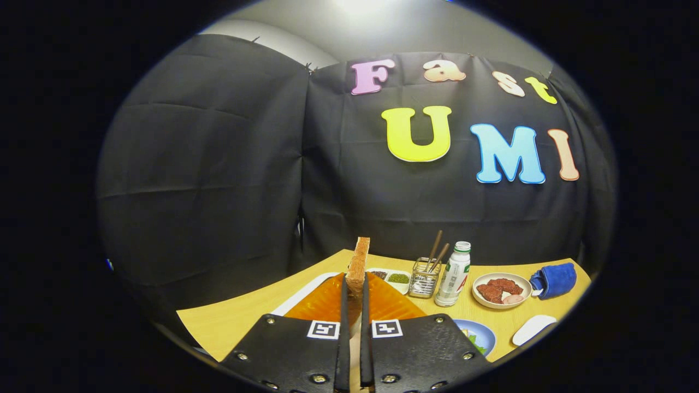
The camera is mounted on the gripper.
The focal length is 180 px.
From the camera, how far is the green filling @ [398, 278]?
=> 0.494 m
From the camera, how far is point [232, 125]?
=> 0.528 m
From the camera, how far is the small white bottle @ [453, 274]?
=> 0.314 m
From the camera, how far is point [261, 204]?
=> 0.703 m
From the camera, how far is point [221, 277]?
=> 0.515 m
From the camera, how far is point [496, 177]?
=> 0.518 m
